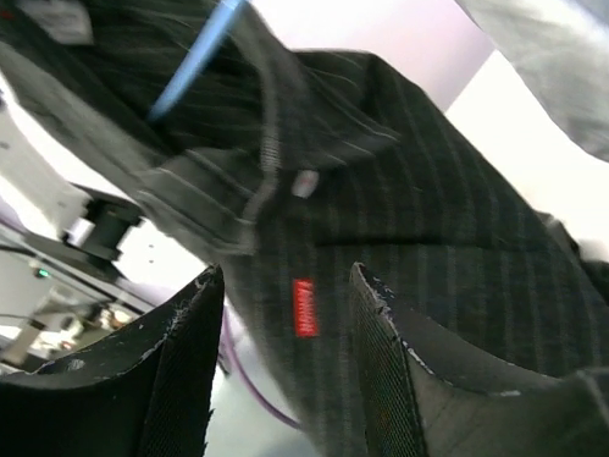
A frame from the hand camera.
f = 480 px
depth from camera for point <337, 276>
224 mm
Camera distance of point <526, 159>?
528 mm
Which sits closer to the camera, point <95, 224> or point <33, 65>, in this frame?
Point <33, 65>
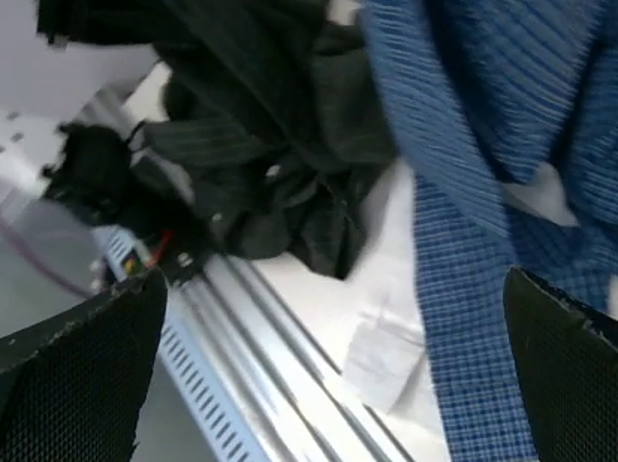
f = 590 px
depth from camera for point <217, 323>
574 mm
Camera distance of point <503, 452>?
387 mm
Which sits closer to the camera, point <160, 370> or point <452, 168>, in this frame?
Point <452, 168>
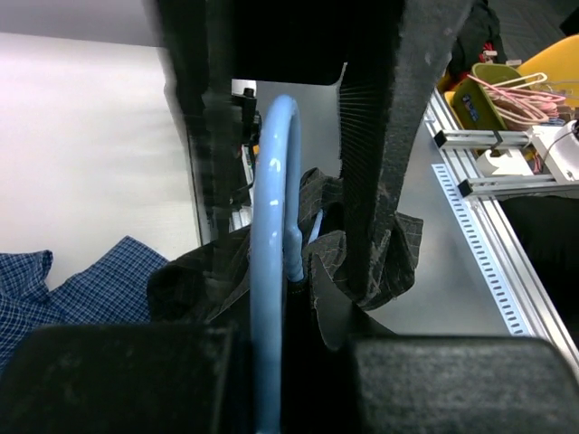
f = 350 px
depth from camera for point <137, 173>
523 mm
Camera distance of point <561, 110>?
1358 mm
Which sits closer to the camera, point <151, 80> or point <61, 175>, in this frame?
Point <61, 175>
